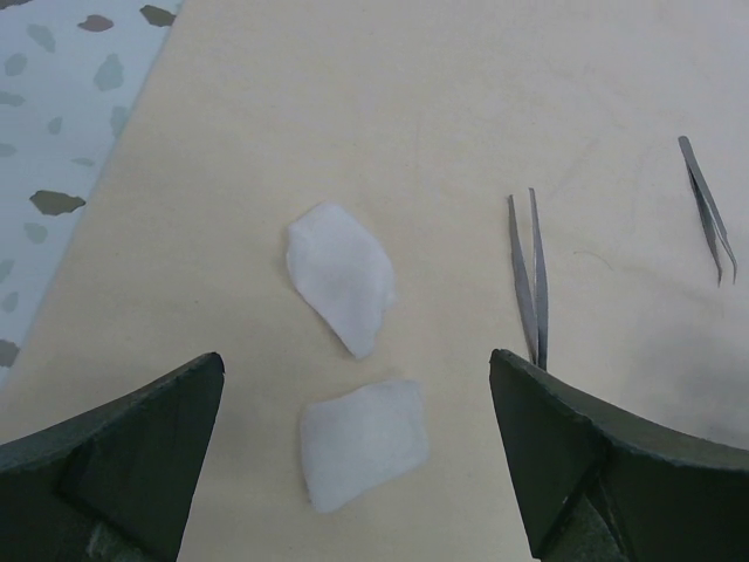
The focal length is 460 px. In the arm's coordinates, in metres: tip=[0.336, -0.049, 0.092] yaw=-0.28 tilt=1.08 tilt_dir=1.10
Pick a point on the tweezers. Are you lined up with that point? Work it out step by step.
Tweezers: pixel (531, 301)
Going straight down, the gripper lands at: (309, 366)
Offset right in the picture ≈ 0.131 m
Offset up in the picture ≈ 0.040 m
Picture right, in the arm's axes = (cos(yaw), sin(yaw)) = (cos(-0.28), sin(-0.28)) = (0.961, -0.276)
Picture up, in the arm's axes = (-sin(yaw), cos(yaw)) = (0.276, 0.961)
Move = offset right * picture right + offset up * picture up = 0.131 * (0.961, -0.276) + 0.040 * (0.276, 0.961) = (0.137, 0.002) m
New position = tip + move = (0.336, -0.049) + (0.137, 0.002) = (0.473, -0.047) m
Distance to move = sqrt(0.137^2 + 0.002^2) = 0.137 m
Lined up (within 0.02 m)? 0.137 >= 0.02, so no
